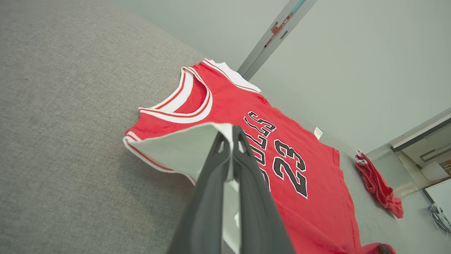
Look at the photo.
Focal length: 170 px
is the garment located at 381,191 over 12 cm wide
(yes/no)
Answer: no
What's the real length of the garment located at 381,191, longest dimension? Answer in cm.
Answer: approx. 19.1 cm
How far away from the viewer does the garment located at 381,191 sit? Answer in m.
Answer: approx. 0.439 m
